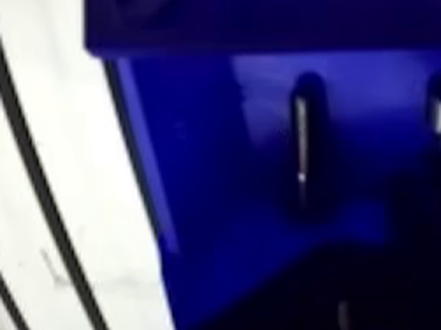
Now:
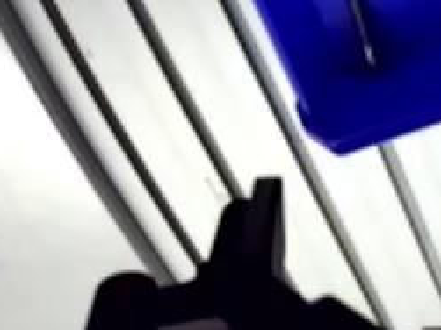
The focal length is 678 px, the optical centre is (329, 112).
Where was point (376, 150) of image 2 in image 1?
hidden
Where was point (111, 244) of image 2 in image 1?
out of view
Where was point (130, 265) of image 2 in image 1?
out of view
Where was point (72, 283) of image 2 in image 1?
out of view
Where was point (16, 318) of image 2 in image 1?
out of view
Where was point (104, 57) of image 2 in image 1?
out of view
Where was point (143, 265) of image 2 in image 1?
out of view
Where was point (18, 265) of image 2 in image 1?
out of view
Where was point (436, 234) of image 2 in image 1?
out of view
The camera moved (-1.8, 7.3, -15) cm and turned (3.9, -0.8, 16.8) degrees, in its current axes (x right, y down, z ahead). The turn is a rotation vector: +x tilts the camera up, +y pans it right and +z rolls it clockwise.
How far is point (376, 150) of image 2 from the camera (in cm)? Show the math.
In image 1: hidden, so can't triangulate
Depth ≈ 41.6 cm
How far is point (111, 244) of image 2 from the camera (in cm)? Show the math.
In image 1: out of view, so can't triangulate
Depth ≈ 43.3 cm
